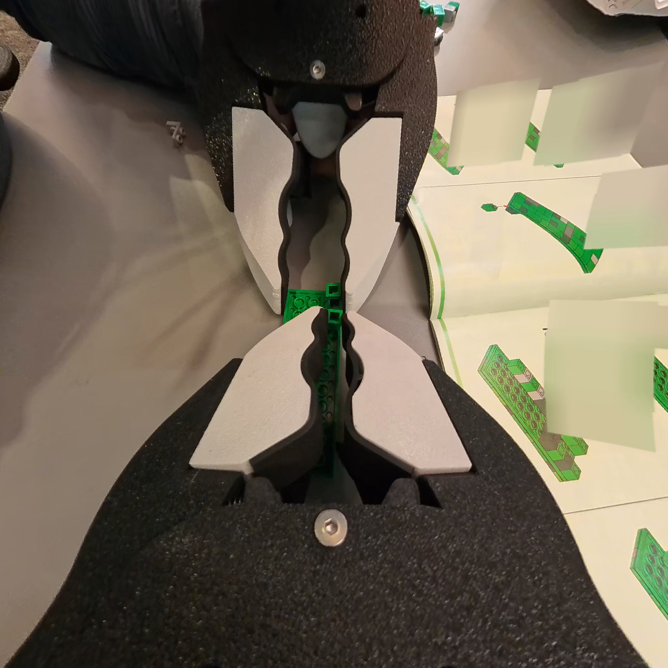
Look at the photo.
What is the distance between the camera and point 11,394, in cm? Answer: 14.4 cm
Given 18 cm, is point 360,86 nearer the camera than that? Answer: yes
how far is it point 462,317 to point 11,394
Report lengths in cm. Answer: 24.4 cm
